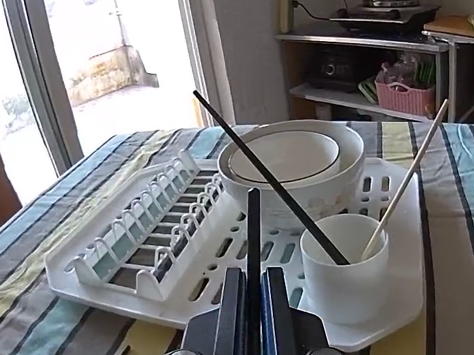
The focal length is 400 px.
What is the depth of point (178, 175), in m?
0.549
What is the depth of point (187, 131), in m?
0.730
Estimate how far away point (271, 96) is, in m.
1.706
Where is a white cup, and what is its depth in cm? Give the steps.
Position in the image: (343, 293)
Endpoints: (303, 269), (386, 269)
Span in the image = 386 - 303 = 83 px
Physical span ~ 6.1 cm
Depth = focal length * physical span / span in the image = 400 * 6.1 / 83 = 29.4 cm
